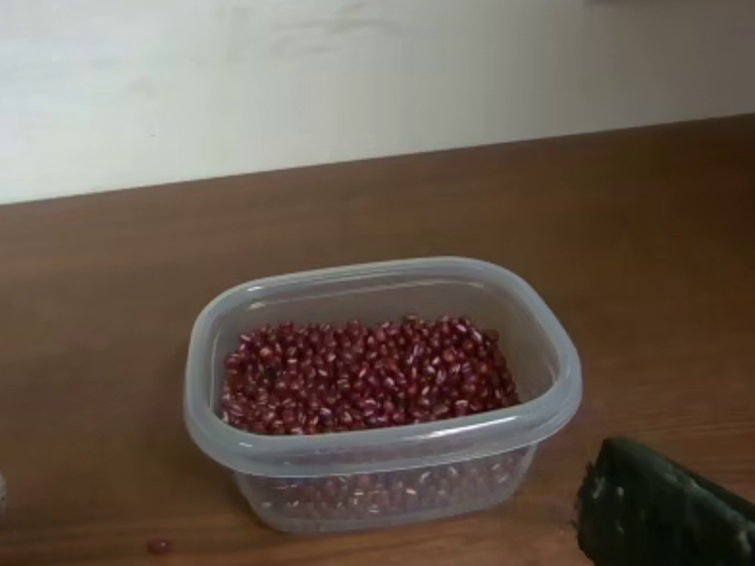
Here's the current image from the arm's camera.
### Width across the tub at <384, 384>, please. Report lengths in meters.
around 0.155 m

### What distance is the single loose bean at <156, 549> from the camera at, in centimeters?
around 27.5 cm

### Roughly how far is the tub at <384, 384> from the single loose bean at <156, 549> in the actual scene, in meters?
around 0.126 m

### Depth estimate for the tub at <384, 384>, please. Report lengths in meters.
around 0.296 m

